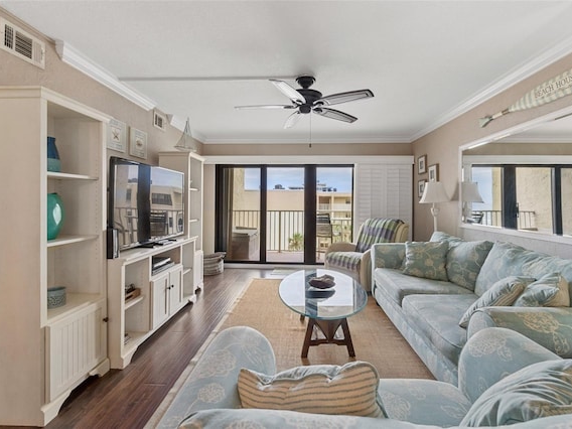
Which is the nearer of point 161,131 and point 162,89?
point 162,89

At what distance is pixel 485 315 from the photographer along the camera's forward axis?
4.92ft

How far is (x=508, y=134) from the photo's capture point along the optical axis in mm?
2822

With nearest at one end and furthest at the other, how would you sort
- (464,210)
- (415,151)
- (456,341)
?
(456,341) → (464,210) → (415,151)

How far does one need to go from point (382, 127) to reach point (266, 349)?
14.1 ft

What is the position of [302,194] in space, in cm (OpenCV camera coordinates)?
(32, -37, 582)

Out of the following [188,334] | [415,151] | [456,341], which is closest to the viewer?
[456,341]

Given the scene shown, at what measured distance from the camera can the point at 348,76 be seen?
2.84m

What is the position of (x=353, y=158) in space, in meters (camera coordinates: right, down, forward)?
(1.20, -0.98, 5.40)

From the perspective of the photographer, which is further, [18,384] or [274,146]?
[274,146]

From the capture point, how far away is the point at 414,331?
2385 millimetres

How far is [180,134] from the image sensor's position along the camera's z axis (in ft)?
15.5

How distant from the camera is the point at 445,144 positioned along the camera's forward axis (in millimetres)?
4119

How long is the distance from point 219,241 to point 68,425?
4187mm

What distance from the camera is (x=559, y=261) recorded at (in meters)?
1.94

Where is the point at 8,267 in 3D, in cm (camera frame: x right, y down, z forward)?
(-154, 29, 178)

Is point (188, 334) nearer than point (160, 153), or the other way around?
point (188, 334)

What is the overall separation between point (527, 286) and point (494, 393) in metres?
1.36

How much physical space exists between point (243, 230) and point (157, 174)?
2917mm

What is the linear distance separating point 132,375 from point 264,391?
6.44 ft

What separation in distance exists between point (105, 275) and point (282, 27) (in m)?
2.17

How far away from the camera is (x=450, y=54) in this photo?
7.87 ft

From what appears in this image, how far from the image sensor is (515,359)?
1027 mm
